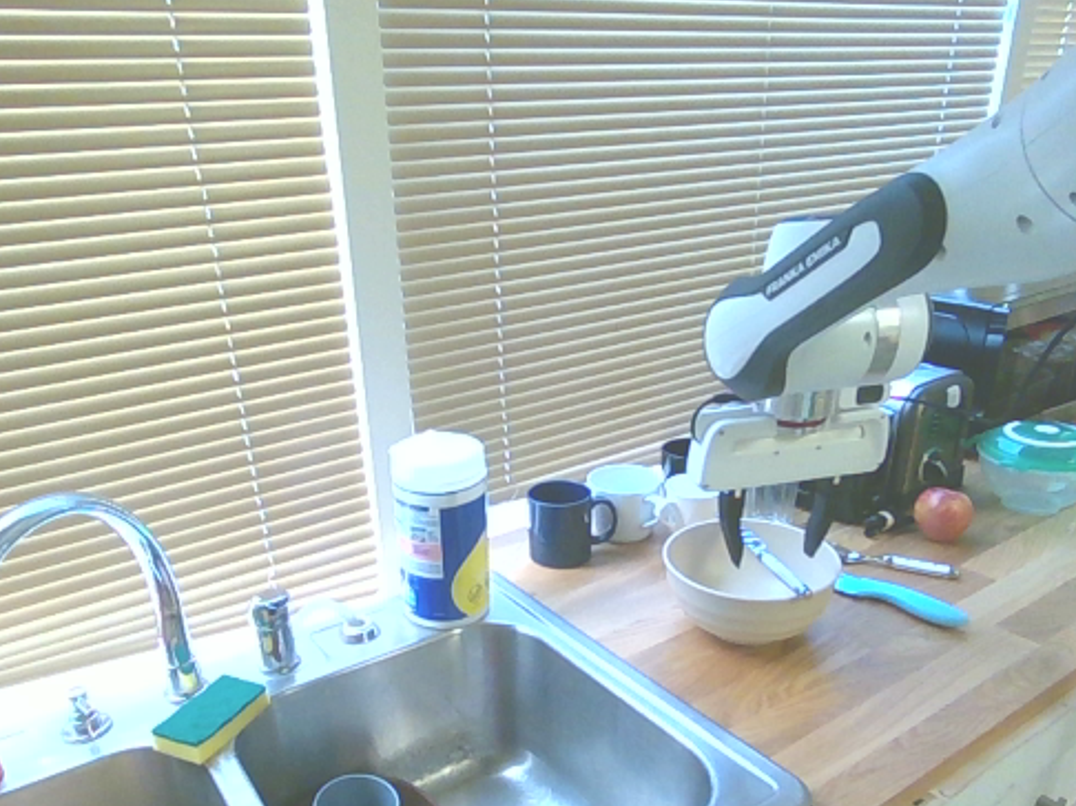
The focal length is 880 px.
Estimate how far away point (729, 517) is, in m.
0.875
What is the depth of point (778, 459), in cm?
84.7
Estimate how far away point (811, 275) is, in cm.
59.2
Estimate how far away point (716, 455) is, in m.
0.832
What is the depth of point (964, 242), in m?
0.503
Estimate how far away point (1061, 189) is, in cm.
44.9
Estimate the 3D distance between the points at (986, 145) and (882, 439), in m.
0.408
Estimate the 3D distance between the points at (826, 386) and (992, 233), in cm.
21.7
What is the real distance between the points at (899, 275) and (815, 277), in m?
0.064
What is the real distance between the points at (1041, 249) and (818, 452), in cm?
38.1
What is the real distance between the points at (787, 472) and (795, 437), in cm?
3.6
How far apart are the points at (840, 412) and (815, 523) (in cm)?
13.1
